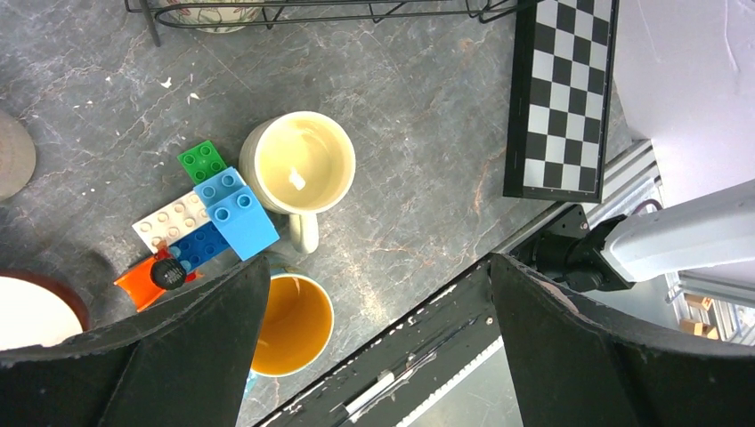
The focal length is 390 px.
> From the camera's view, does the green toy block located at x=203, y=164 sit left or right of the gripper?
Left
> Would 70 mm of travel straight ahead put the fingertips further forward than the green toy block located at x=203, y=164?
No
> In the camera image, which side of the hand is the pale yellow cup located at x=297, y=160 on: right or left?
Left
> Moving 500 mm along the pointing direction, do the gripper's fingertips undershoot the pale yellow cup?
No
